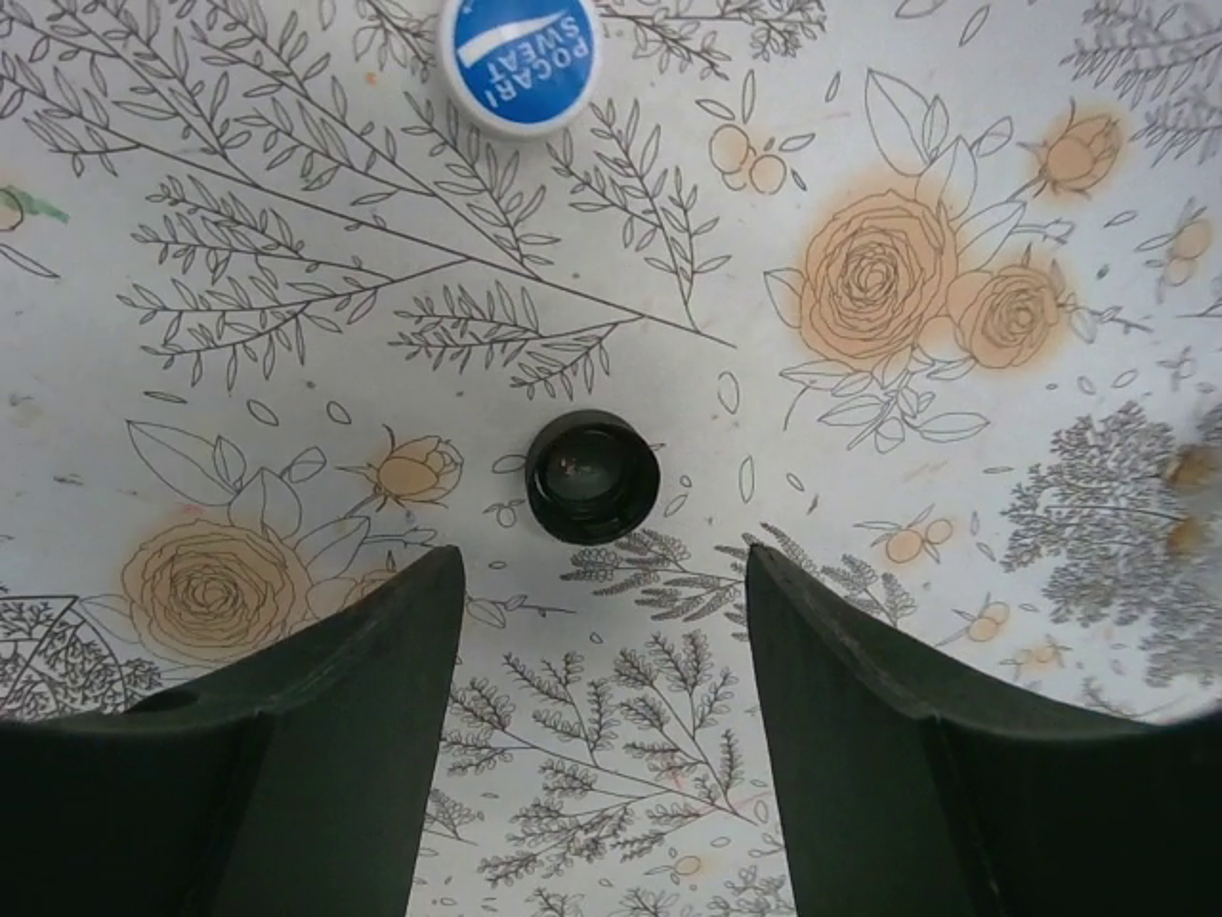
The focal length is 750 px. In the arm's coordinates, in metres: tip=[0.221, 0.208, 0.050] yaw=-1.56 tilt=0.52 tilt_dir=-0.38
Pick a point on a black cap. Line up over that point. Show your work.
Black cap: pixel (592, 469)
Going straight down, the gripper lands at: (579, 500)
Error right in the picture ≈ 0.003 m
Error up in the picture ≈ 0.008 m
Picture right, in the arm's axes = (cos(yaw), sin(yaw)) = (cos(-1.56), sin(-1.56)) = (0.011, -1.000)
Picture up, in the arm's axes = (-sin(yaw), cos(yaw)) = (1.000, 0.011)
Move = error right · picture right + error up · picture up = 0.003 · (0.011, -1.000) + 0.008 · (1.000, 0.011) = (0.008, -0.003) m
New position = tip + move = (0.221, 0.208) + (0.008, -0.003) = (0.229, 0.205) m
Distance to move = √(0.008² + (-0.003)²) = 0.009 m
Lined up to begin with (within 0.02 m)? 0.009 < 0.02, so yes
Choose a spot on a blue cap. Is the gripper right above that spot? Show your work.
Blue cap: pixel (520, 58)
Going straight down, the gripper lands at: (579, 500)
Error right in the picture ≈ -0.011 m
Error up in the picture ≈ 0.091 m
Picture right, in the arm's axes = (cos(yaw), sin(yaw)) = (cos(-1.56), sin(-1.56)) = (0.011, -1.000)
Picture up, in the arm's axes = (-sin(yaw), cos(yaw)) = (1.000, 0.011)
Move = error right · picture right + error up · picture up = -0.011 · (0.011, -1.000) + 0.091 · (1.000, 0.011) = (0.091, 0.012) m
New position = tip + move = (0.221, 0.208) + (0.091, 0.012) = (0.312, 0.220) m
Distance to move = √(0.091² + 0.012²) = 0.092 m
Lined up (within 0.02 m)? 0.092 ≥ 0.02, so no
